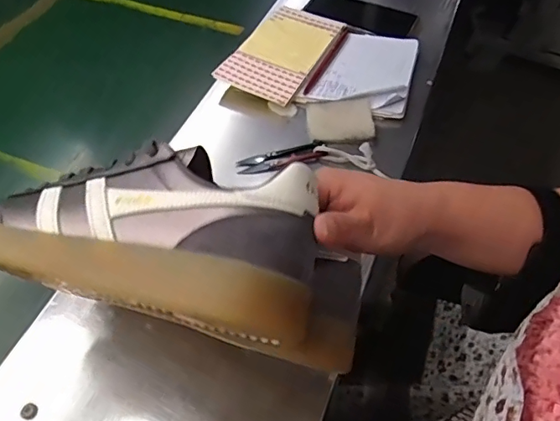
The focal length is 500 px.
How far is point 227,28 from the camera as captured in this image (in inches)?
29.72

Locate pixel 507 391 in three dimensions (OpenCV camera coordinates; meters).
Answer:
(0.098, 0.077, 0.225)

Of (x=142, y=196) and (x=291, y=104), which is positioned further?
(x=291, y=104)

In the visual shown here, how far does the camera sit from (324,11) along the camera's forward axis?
756 millimetres

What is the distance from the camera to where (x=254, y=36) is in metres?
0.642

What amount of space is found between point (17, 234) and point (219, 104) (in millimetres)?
403

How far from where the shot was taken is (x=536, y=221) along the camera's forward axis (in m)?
0.335

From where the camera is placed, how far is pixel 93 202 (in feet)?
0.961

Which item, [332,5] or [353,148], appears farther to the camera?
[332,5]

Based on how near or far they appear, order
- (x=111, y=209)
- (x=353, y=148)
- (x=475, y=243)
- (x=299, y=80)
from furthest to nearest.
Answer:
(x=299, y=80), (x=353, y=148), (x=475, y=243), (x=111, y=209)

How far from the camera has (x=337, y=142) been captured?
0.574 meters

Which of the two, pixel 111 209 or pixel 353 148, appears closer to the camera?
pixel 111 209

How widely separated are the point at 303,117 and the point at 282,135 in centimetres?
3.4

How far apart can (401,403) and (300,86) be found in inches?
15.23

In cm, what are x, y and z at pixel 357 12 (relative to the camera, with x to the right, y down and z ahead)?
(12.1, -31.2, 75.1)

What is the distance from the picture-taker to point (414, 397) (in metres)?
0.558

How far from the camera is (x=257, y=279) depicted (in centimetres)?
25.3

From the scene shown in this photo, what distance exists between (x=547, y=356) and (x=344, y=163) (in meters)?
0.352

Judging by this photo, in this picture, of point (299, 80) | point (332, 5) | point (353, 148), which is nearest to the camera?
point (353, 148)

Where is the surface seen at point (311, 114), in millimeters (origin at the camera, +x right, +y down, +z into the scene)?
(38, -117, 590)

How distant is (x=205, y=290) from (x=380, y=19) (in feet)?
2.050

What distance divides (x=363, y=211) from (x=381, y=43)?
445mm

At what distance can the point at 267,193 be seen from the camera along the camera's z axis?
0.887 feet
